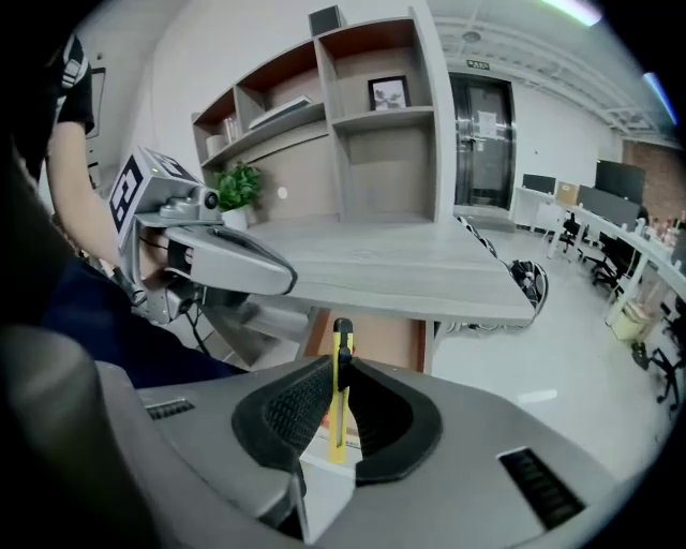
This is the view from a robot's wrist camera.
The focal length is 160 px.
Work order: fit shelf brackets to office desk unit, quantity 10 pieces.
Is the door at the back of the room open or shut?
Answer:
The door at the back looks shut.
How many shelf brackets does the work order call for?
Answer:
10 pieces
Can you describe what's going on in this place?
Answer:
This is a bright office-like room seen through a wide, round lens, with a gripper in the foreground holding a yellow and black tool near a desk with shelves. A person's arm and a second gripper device with black-and-white markers are on the left. More desks, monitors and chairs stand in the background on the right.
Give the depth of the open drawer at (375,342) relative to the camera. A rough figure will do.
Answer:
27 centimeters
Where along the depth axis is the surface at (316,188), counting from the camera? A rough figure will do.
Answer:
55 centimeters
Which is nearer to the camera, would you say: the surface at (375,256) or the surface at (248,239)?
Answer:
the surface at (248,239)
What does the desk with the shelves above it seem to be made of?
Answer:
Wood or wood-effect board
